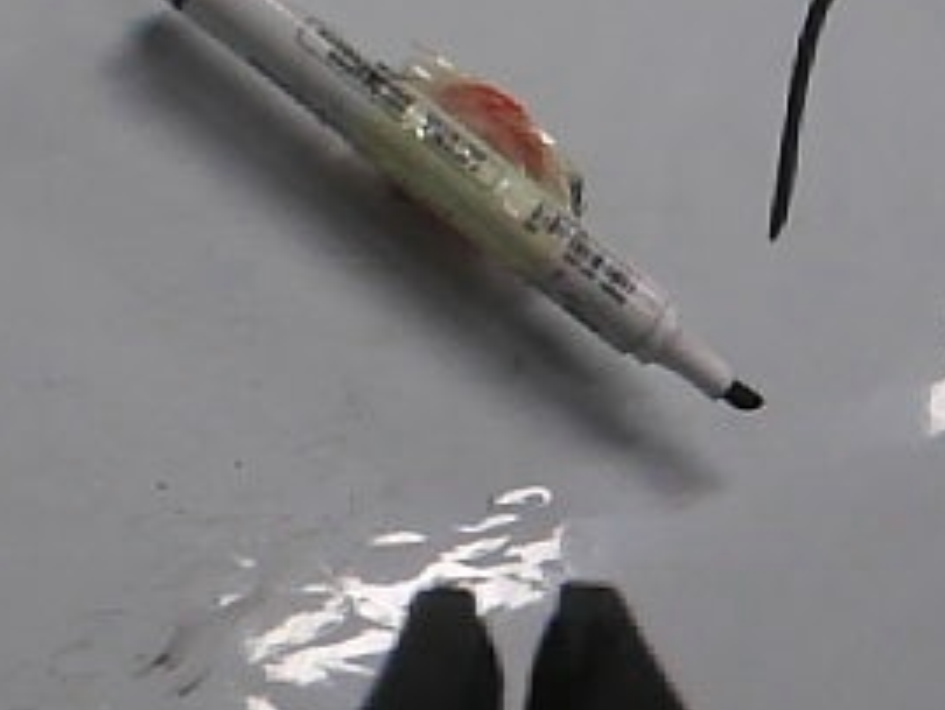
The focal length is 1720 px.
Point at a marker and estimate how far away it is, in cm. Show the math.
Pixel: (432, 159)
Edge pixels: (432, 212), (486, 143)
Apparent span = √((486 − 432)² + (212 − 143)²) = 88 px
Real span ≈ 1.6 cm
Distance from the camera = focal length × real span ÷ apparent span = 1720 × 1.6 ÷ 88 = 31.3 cm
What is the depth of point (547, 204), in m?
0.316
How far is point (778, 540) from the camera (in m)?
0.336
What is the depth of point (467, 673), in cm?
9.8
